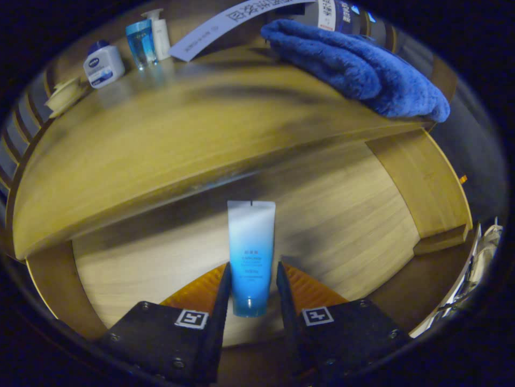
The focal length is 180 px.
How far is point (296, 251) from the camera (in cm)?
16.3
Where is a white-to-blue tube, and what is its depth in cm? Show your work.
Pixel: (251, 257)
Edges: (229, 259), (273, 259)
Span in pixels = 273 - 229 = 44 px
Physical span ~ 3.7 cm
Distance = focal length * physical span / span in pixels = 180 * 3.7 / 44 = 15.1 cm
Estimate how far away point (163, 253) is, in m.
0.160
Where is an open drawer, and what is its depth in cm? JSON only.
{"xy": [335, 215], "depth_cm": 17.9}
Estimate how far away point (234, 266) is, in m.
0.139
